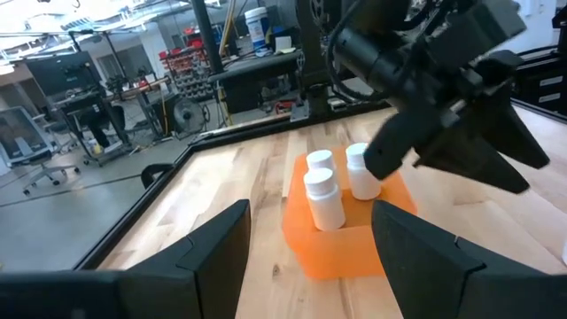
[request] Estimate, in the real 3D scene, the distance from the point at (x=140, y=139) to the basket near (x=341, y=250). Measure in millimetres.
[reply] 4006 millimetres
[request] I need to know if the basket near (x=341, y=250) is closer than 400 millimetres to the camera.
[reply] yes
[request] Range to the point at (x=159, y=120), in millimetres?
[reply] 3632 millimetres
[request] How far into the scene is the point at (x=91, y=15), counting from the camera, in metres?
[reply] 3.829 metres
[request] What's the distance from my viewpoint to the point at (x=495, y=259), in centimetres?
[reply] 6.3 centimetres
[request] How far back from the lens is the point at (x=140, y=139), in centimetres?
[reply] 374.5 centimetres
